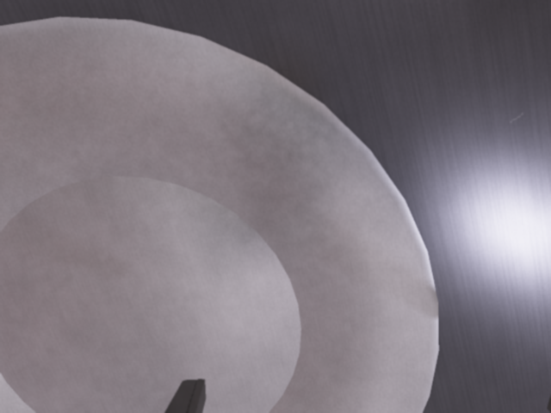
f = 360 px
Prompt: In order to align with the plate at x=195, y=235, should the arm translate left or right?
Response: Left for the plate at x=195, y=235.

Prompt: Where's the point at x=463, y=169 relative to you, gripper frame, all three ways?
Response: The point at x=463, y=169 is 41 millimeters to the right, 57 millimeters up and 49 millimeters forward.

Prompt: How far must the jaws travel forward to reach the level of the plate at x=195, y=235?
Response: That'd be 45 millimeters.

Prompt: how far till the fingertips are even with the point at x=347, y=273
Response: I'd say 38 millimeters.

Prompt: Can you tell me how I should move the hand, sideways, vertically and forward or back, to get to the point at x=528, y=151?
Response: It needs 63 millimeters to the right, 64 millimeters up and 49 millimeters forward.

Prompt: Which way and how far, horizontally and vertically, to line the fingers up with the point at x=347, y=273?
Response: Approximately 3 millimeters to the left and 20 millimeters up.

